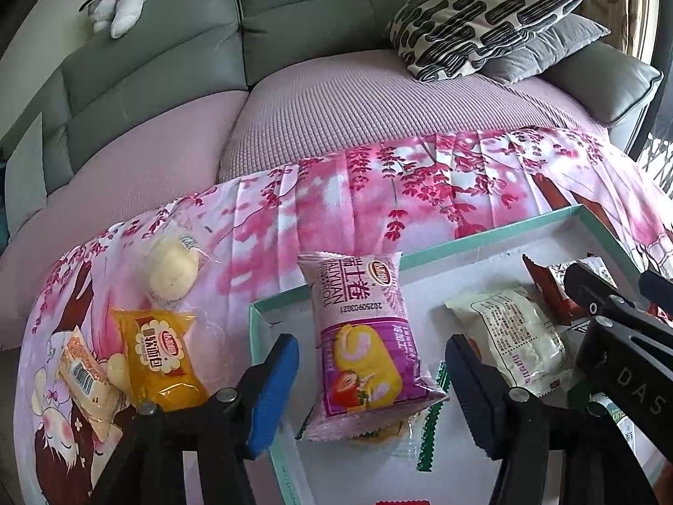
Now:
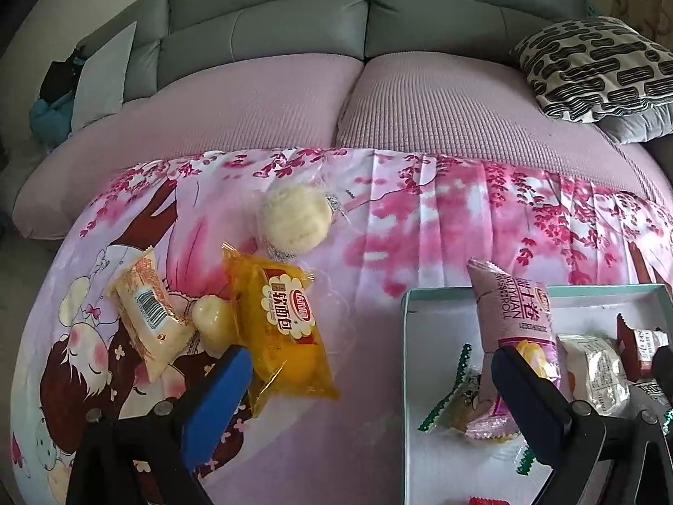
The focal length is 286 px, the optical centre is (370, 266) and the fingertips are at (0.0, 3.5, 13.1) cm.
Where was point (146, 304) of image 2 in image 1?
[78, 375]
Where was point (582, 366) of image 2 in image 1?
[482, 329]
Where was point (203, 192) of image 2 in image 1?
[109, 265]
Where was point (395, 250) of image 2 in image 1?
[258, 267]
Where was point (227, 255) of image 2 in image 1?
[116, 315]
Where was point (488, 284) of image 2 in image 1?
[316, 274]
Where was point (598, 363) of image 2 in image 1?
[502, 320]
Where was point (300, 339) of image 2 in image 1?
[170, 373]
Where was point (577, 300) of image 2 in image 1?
[465, 256]
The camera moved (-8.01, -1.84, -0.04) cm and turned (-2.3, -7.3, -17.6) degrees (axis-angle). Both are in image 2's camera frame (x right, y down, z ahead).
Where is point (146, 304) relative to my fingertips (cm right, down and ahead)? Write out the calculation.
Match in image 1: (78, 375)
Lens distortion: noticeable, but triangulation still works here
With the camera's turn undone = (78, 375) rotated by (2.3, 7.3, 17.6) degrees = (131, 274)
Parallax in y = 274 - 304 = -30 px
Pixels from centre = 274 - 266 = 8 px
Depth = (focal length * move down - pixels from centre * move ahead) / parallax = (286 * (-1.84) - 8 * (-0.04)) / (-30) = (-526.24 - (-0.32)) / (-30) = -525.92 / (-30) = 17.5 cm
Right of the camera ~ -17.8 cm
Down from the camera ~ 3.0 cm
Offset = (right, down, depth) - fingertips = (-17.8, 3.0, 17.5) - (0.0, 3.5, 13.1) = (-17.8, -0.5, 4.4) cm
Is that point where the fingertips would close? no
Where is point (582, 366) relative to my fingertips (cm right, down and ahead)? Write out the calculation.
Match in image 1: (482, 329)
Lens distortion: too large to triangulate
Depth by eye ~ 15.5 cm
Right of the camera ~ 15.4 cm
Down from the camera ~ 7.2 cm
Offset = (right, down, depth) - fingertips = (15.4, 7.2, 15.5) - (0.0, 3.5, 13.1) = (15.4, 3.7, 2.4) cm
Is that point where the fingertips would close? no
